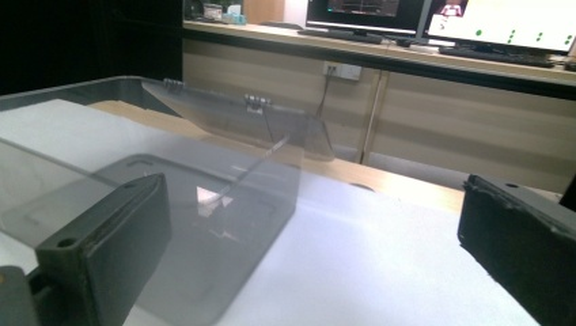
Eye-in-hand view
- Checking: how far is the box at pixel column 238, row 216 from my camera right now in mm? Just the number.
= 174
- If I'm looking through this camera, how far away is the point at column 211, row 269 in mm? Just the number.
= 167
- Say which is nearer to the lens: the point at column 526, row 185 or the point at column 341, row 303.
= point at column 341, row 303
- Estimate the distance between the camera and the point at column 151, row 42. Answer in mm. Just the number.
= 1270
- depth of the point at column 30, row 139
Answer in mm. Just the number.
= 263
